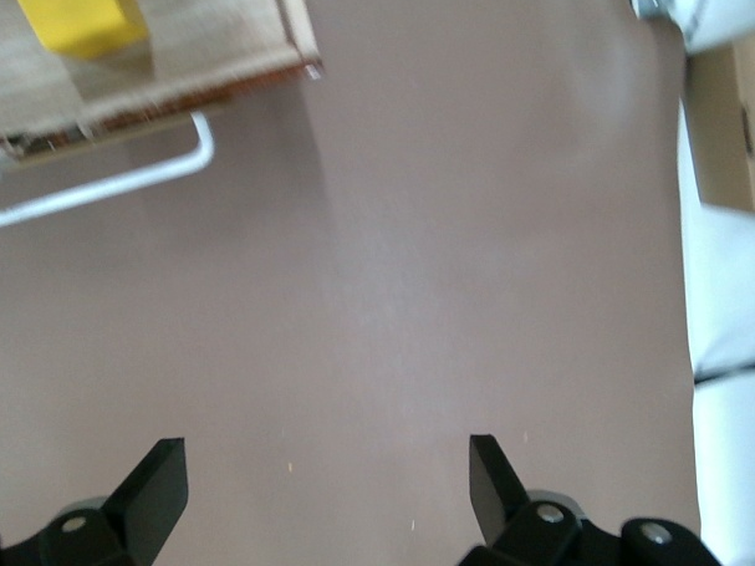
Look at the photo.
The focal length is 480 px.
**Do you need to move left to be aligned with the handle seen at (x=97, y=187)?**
yep

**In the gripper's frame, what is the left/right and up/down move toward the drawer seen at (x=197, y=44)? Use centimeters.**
left by 9.6cm / up by 19.1cm

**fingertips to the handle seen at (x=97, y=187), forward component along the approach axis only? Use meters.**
0.187m

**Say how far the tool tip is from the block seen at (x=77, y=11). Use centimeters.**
26.8cm

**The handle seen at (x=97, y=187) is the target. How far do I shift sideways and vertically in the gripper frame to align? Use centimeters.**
left by 17.2cm / up by 9.7cm

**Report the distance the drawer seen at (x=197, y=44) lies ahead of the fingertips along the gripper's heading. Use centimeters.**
17.9cm

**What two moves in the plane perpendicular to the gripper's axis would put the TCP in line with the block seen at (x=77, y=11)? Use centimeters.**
left by 14.4cm / up by 18.9cm

